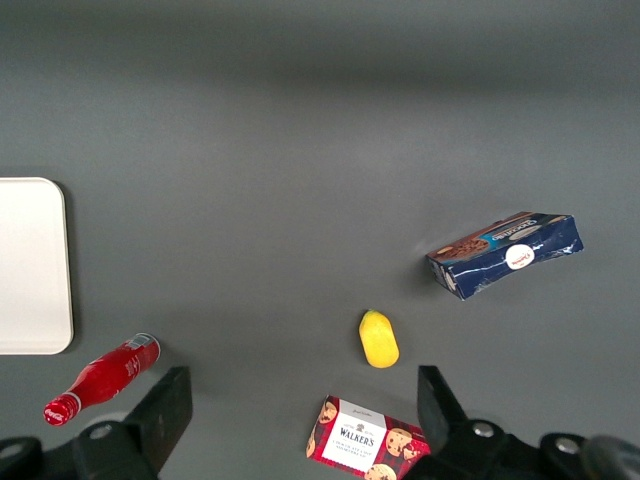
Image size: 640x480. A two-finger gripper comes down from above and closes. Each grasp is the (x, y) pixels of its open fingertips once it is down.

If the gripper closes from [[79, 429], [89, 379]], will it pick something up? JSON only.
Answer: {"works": true}

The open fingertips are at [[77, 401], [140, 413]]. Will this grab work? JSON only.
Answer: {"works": false, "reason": "finger_hits_object"}

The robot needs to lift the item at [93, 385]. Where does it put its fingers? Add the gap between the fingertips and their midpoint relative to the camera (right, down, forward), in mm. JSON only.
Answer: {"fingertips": [[74, 374], [82, 426]], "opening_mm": 61, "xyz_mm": [-276, 180, 428]}

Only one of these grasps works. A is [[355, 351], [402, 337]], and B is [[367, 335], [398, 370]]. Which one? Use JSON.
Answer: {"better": "A", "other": "finger_hits_object"}

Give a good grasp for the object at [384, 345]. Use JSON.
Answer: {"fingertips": [[355, 344], [399, 331]]}

